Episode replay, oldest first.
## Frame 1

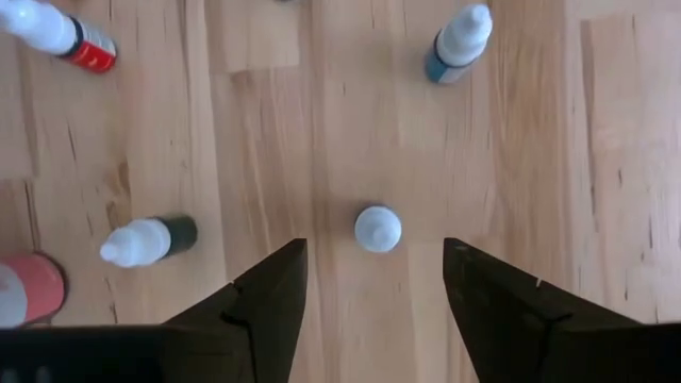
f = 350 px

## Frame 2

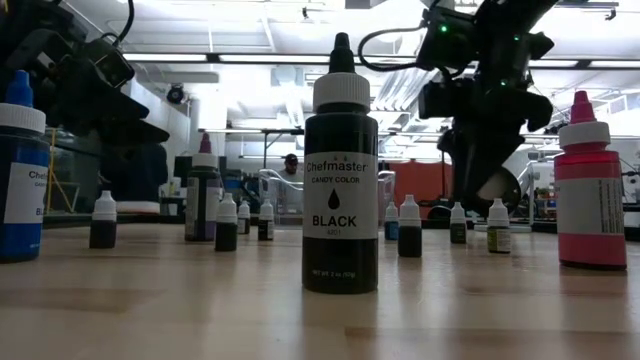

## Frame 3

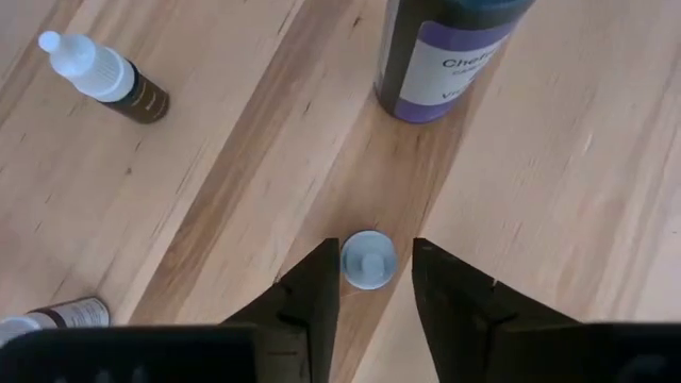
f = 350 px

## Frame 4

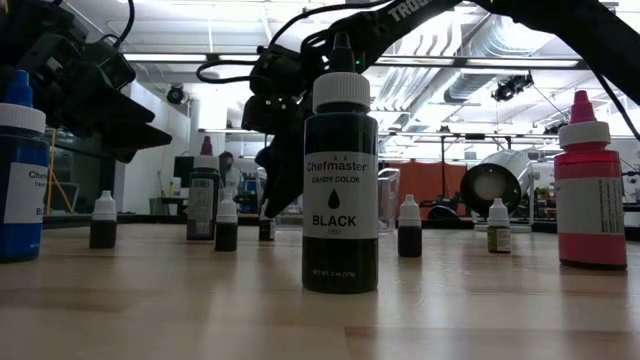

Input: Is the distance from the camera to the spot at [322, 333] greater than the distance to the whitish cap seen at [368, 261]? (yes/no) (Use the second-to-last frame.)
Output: no
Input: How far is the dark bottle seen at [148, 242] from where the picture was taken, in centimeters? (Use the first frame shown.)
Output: 12.9 centimeters
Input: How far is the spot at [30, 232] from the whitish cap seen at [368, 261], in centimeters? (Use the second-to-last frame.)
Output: 14.0 centimeters
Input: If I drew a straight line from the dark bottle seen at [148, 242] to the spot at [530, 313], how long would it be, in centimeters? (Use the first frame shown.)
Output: 12.7 centimeters
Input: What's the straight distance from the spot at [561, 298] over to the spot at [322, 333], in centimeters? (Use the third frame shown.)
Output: 10.9 centimeters
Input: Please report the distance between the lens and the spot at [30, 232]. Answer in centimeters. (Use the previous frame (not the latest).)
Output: 13.8 centimeters
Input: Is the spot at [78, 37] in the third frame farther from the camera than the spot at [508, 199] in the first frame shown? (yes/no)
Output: no
